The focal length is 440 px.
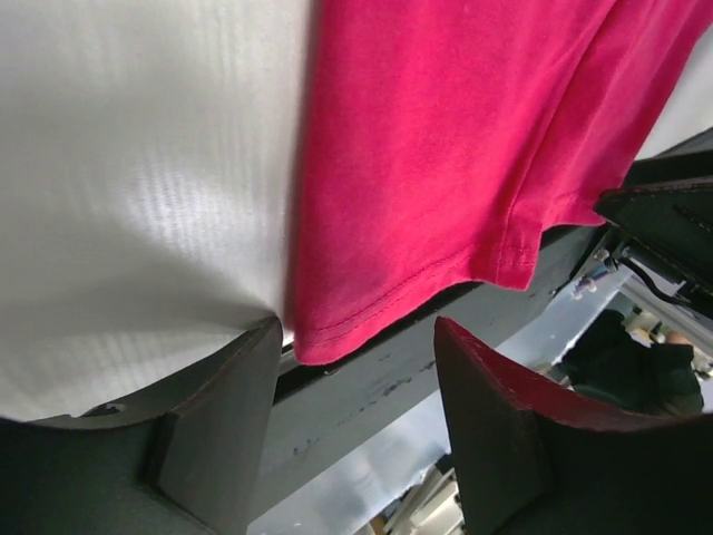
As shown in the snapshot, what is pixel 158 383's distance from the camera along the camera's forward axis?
8.8 centimetres

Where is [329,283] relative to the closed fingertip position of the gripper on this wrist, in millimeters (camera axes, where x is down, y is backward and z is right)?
(-15, 9, -6)

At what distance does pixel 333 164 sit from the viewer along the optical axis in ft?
0.361

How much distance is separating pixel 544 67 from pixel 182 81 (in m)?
0.117

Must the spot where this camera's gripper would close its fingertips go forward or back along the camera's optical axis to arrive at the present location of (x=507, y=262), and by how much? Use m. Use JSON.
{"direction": "forward", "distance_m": 0.045}

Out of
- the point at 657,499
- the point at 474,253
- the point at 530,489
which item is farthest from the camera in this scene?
the point at 474,253

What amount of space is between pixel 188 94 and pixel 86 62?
0.017 metres

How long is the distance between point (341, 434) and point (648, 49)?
0.832ft

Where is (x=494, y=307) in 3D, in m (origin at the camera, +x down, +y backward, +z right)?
(0.020, -0.304, 0.100)

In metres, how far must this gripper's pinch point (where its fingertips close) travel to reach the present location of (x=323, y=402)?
0.086

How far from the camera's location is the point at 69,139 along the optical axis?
7.2cm

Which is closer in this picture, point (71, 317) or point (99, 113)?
point (99, 113)

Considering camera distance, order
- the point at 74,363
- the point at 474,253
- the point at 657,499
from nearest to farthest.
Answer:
the point at 657,499 < the point at 74,363 < the point at 474,253

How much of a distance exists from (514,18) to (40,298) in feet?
0.438

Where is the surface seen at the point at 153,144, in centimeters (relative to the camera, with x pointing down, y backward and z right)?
(-2.5, -8.1, -3.8)

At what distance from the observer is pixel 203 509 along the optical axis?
7.8cm

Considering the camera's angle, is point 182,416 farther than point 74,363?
No

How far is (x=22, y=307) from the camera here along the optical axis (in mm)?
88

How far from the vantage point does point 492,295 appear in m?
0.284

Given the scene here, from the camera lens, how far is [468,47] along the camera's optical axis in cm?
11.1

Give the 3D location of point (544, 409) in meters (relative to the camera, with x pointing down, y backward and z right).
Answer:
(0.021, -0.069, 0.031)

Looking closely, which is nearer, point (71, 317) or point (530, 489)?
point (530, 489)

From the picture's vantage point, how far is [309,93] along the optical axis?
94 mm

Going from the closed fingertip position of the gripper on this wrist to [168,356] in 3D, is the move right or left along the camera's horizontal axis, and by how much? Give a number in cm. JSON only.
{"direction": "left", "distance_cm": 5.2}

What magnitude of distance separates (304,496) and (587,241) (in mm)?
309

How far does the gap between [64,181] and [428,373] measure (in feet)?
0.881

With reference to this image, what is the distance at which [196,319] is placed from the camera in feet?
0.403
